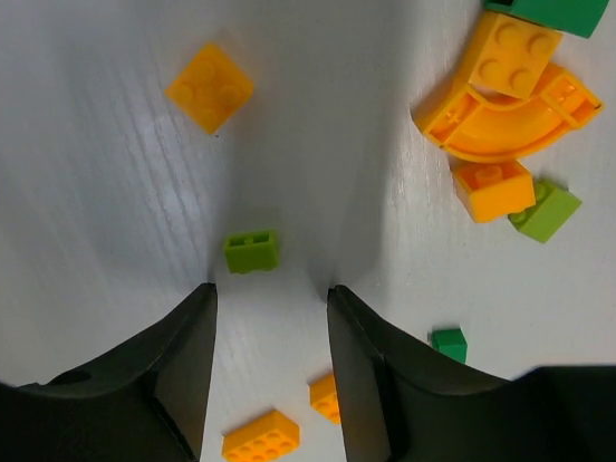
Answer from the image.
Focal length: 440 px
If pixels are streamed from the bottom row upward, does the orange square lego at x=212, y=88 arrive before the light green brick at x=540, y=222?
No
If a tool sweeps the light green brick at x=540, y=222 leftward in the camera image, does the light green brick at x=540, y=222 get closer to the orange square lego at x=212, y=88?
Yes
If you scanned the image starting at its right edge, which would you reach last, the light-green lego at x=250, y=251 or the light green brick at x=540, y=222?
The light-green lego
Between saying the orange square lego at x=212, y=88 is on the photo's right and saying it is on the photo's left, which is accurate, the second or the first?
The second
